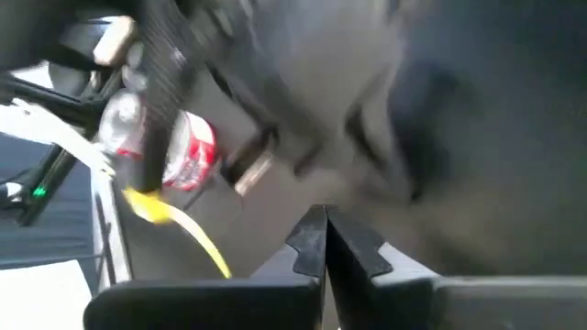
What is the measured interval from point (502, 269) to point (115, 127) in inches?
17.30

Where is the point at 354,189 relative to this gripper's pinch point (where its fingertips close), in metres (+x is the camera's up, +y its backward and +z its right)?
(0.001, -0.110, 0.031)

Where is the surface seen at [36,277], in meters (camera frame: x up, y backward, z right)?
(-0.669, -1.769, -1.568)

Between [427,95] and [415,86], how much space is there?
0.038 ft

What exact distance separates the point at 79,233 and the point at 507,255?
8.233 ft

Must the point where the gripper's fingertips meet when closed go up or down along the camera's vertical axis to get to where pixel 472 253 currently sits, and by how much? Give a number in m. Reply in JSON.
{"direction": "down", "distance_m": 0.032}

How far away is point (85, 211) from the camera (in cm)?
212.5

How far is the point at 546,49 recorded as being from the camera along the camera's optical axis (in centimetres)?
17.2

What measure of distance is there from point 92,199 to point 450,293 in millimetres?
2661

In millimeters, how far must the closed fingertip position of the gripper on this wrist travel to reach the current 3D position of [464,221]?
112

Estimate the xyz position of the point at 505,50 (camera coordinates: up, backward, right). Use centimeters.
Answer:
(7.1, -18.3, 12.9)

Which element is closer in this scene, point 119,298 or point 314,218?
point 119,298

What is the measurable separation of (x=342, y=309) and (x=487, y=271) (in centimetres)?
12.9

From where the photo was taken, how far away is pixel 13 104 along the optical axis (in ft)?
1.308

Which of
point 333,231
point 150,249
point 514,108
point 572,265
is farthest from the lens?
point 150,249

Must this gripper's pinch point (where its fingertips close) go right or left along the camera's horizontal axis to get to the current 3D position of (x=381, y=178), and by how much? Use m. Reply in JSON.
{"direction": "right", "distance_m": 0.038}

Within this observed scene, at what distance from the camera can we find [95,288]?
6.544ft

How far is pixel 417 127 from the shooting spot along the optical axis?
0.203 metres

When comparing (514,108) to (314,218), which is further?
(514,108)

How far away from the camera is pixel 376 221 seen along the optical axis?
0.675 feet

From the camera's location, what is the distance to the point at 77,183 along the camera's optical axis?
2.150m

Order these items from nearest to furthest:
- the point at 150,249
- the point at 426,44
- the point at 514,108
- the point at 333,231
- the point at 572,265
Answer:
the point at 333,231 < the point at 572,265 < the point at 514,108 < the point at 426,44 < the point at 150,249

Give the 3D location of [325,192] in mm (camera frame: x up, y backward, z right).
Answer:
(-21, -233, 21)

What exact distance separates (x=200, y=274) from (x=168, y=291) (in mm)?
282

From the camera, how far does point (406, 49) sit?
0.221 meters

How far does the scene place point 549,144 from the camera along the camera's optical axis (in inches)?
6.36
